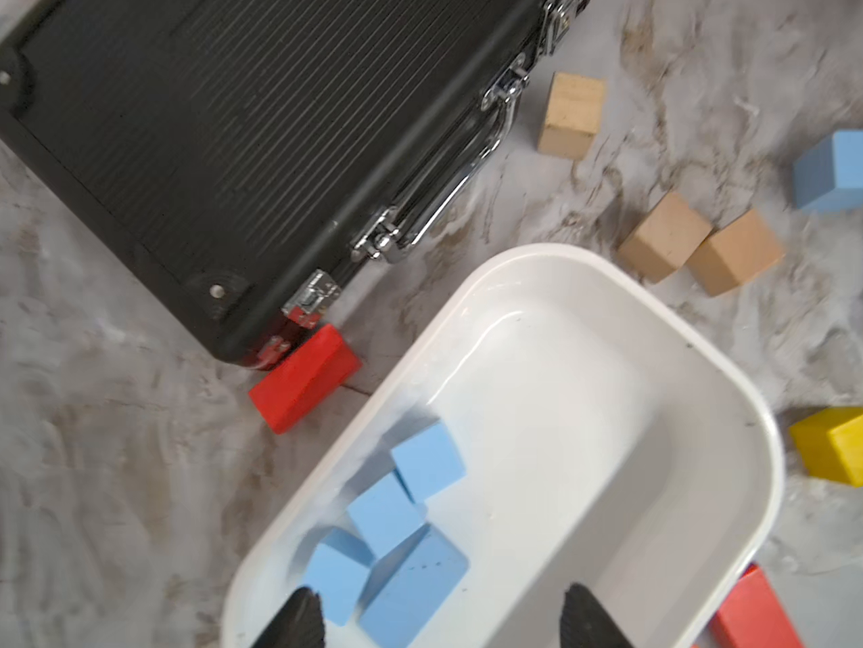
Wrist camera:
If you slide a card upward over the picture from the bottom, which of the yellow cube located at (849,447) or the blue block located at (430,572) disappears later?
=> the yellow cube
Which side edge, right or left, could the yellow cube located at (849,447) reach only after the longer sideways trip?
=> left
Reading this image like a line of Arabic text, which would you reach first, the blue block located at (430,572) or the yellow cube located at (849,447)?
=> the yellow cube
